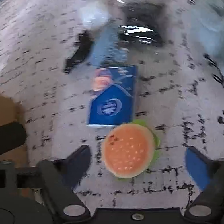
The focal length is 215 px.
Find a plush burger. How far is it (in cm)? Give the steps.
Position in the image: (128, 153)
Edge pixels: (108, 133), (148, 166)
Span in pixels = √((148 − 108)² + (166 − 133)²) = 52 px
Real span ≈ 4.9 cm
Distance from the camera = focal length × real span ÷ span in pixels = 215 × 4.9 ÷ 52 = 20.3 cm
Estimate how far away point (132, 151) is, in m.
0.192
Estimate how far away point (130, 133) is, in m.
0.195
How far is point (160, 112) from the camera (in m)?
0.230
